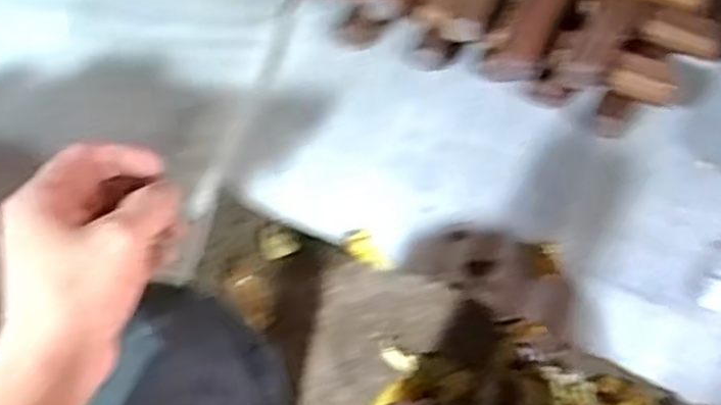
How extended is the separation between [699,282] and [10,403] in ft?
2.316

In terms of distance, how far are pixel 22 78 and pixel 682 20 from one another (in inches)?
34.24

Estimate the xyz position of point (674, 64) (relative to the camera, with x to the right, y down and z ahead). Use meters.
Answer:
(0.419, -0.184, 0.974)

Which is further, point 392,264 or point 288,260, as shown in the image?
point 288,260

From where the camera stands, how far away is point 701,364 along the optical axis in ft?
2.539

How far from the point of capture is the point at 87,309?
384mm

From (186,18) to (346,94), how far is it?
0.908 feet

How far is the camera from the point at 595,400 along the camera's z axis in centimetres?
90.9

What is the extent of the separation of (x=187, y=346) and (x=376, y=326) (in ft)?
1.808

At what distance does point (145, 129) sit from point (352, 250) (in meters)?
0.304

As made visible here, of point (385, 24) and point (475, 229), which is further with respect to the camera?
point (385, 24)

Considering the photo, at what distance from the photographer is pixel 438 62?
1.023 m

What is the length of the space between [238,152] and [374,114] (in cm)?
18.0

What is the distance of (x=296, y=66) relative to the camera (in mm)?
1071

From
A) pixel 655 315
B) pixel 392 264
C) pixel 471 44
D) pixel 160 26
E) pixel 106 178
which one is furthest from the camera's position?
pixel 160 26

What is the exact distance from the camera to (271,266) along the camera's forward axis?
3.508ft

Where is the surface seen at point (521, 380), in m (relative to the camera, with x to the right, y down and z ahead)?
(0.197, 0.218, 0.922)

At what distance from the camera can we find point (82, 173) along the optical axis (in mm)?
439

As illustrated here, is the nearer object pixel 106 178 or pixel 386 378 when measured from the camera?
pixel 106 178

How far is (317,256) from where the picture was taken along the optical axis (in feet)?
3.518

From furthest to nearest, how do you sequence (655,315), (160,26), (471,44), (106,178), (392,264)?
(160,26), (471,44), (392,264), (655,315), (106,178)

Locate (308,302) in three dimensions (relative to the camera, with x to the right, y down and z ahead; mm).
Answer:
(-67, 135, 1052)

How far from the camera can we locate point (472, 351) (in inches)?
37.59
